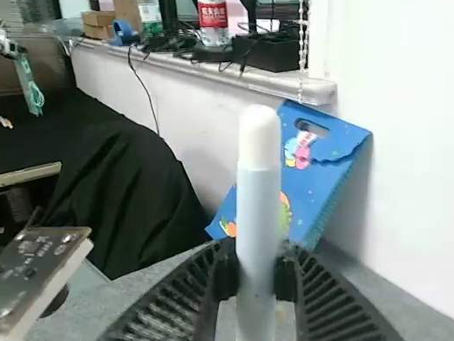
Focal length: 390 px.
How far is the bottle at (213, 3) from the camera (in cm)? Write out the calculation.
Physical span ≈ 6.9 cm
Edge pixels: (197, 5), (226, 3)
Apparent span = √((226 − 197)² + (5 − 3)²) = 29 px
Distance from the camera = focal length × physical span / apparent span = 390 × 6.9 / 29 = 92.8 cm
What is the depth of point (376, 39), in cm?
52.0
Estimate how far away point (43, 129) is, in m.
1.421
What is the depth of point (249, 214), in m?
0.120
